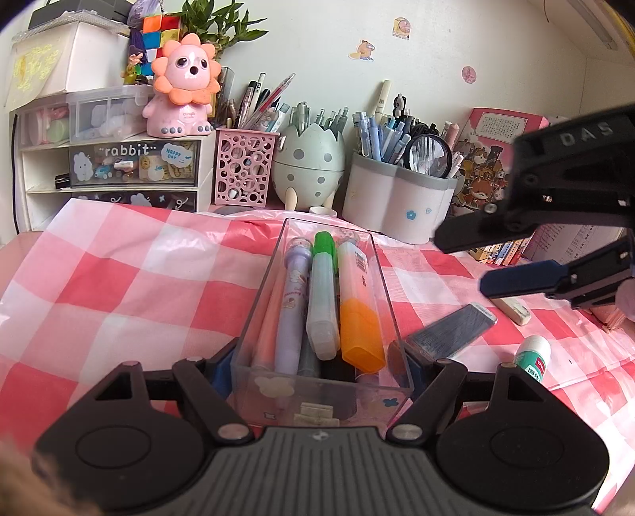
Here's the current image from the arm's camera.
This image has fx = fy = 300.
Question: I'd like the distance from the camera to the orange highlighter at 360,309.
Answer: The camera is 15.8 cm from the orange highlighter at 360,309.

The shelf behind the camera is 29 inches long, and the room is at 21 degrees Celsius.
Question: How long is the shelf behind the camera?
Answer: 29 inches

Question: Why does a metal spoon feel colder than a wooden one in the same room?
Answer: Metal conducts heat away from your hand faster than wood does.

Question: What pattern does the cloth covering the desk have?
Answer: Pink-red and white checks

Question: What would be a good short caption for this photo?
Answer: A gripper reaches a clear box of markers on a colourful stationery desk.

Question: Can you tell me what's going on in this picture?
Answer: A black gripper is at a clear plastic box of pens and markers on a desk with a checked cloth, with stationery holders and a pink figurine behind it.

